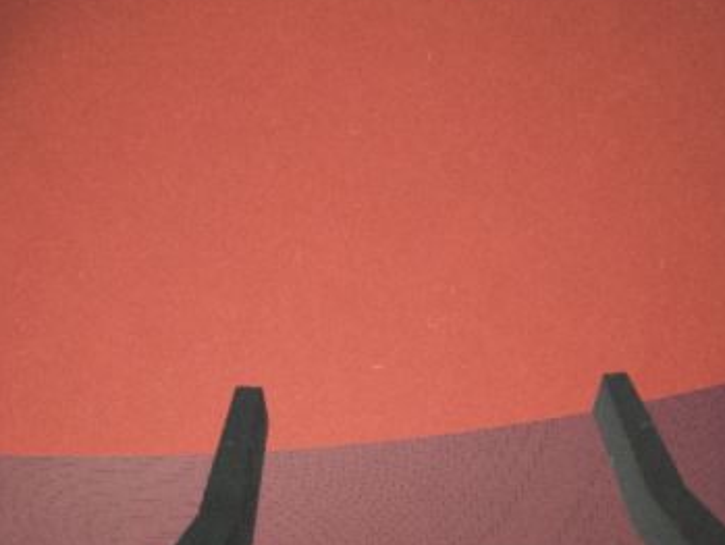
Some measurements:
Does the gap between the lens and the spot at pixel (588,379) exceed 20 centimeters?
Yes.
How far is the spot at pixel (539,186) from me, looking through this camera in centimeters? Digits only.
38.6
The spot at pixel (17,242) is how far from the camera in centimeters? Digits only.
38.6
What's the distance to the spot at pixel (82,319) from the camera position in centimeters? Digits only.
39.4
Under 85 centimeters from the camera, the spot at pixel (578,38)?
Yes.
